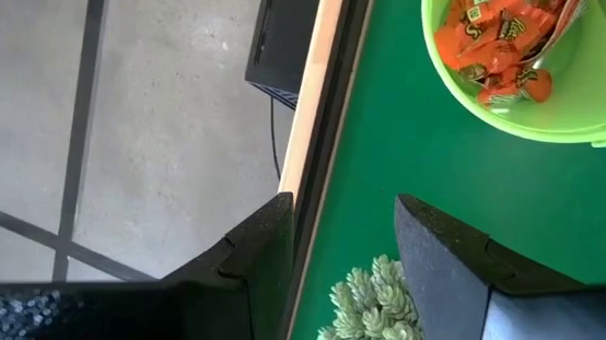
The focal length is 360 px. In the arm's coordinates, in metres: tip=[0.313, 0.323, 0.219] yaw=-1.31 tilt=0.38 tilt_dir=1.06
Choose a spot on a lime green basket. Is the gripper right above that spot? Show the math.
Lime green basket: pixel (601, 62)
Where the gripper would land: (393, 148)
Offset right in the picture ≈ 0.137 m
Offset up in the picture ≈ 0.063 m
Picture right, in the arm's axes = (cos(yaw), sin(yaw)) = (cos(-1.31), sin(-1.31)) = (0.258, -0.966)
Picture up, in the arm's axes = (-sin(yaw), cos(yaw)) = (0.966, 0.258)
Move = offset right · picture right + offset up · picture up = 0.137 · (0.258, -0.966) + 0.063 · (0.966, 0.258) = (0.096, -0.116) m
New position = tip + move = (0.313, 0.323) + (0.096, -0.116) = (0.409, 0.207) m
Length of the move = √(0.096² + (-0.116)²) = 0.151 m
Lined up (within 0.02 m)? 0.151 ≥ 0.02, so no
